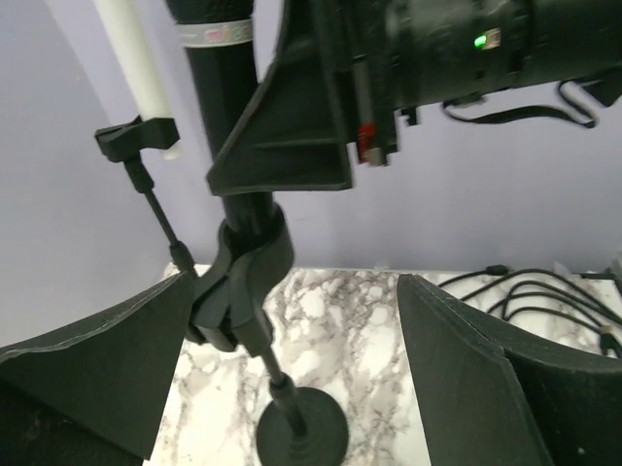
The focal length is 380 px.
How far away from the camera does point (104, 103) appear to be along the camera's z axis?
1.767 feet

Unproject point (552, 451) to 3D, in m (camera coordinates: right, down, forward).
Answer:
(0.039, 0.035, 0.062)

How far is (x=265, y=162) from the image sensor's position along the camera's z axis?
19.4 cm

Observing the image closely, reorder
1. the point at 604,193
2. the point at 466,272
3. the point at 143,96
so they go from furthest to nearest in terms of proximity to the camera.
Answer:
the point at 466,272
the point at 604,193
the point at 143,96

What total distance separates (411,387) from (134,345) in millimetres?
442

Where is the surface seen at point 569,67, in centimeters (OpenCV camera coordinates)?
(10.8, -7.2, 15.9)

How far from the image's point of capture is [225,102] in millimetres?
190

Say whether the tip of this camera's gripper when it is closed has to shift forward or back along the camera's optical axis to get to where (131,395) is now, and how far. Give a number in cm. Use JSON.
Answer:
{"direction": "back", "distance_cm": 5.1}

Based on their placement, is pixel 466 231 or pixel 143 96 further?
pixel 466 231

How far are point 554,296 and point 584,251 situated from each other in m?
0.103

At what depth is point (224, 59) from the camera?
0.178 m

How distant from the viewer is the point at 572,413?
0.178 feet

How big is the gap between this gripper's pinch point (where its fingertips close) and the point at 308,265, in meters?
0.551

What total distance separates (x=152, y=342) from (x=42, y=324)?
0.454m

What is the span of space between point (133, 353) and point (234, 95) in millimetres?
136

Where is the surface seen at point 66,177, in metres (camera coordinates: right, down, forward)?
(-0.321, -0.079, 0.490)

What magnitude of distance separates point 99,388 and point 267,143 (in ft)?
0.437

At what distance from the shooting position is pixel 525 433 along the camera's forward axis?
6.5 centimetres

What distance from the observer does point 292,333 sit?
0.558m

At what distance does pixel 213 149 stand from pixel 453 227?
0.462m

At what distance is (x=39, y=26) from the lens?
0.447m

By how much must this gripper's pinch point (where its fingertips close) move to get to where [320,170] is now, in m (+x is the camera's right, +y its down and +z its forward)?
(0.010, -0.052, 0.038)

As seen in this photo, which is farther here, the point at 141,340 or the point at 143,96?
the point at 143,96

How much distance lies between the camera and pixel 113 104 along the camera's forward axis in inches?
21.15

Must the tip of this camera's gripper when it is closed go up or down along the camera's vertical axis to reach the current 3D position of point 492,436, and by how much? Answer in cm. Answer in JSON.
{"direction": "down", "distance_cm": 2.1}

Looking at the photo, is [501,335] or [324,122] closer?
[501,335]

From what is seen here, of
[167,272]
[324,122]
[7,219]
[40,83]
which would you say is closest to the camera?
[324,122]
